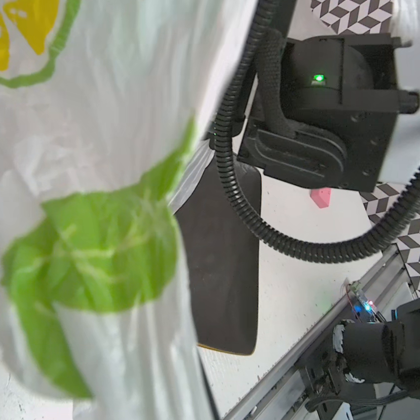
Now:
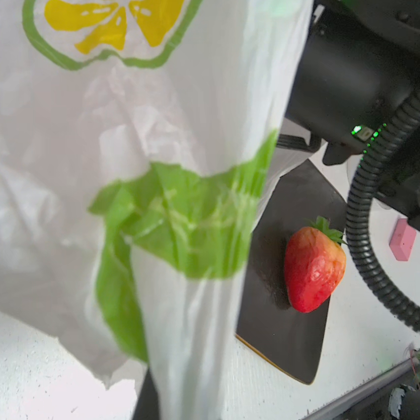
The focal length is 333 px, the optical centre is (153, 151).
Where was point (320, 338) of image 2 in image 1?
[256, 306]
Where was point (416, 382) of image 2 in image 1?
[354, 313]
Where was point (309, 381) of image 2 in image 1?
[250, 351]
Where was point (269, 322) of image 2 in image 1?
[205, 311]
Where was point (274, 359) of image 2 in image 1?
[213, 343]
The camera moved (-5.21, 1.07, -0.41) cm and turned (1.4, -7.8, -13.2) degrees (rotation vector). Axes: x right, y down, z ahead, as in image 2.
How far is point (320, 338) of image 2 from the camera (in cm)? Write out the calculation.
Match in image 1: (256, 306)
Lens distortion: small, but non-square pixels can throw off triangulation
Estimated depth ≈ 33.9 cm
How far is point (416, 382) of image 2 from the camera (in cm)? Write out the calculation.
Match in image 1: (354, 313)
Lens distortion: small, but non-square pixels can throw off triangulation
Estimated depth ≈ 41.5 cm
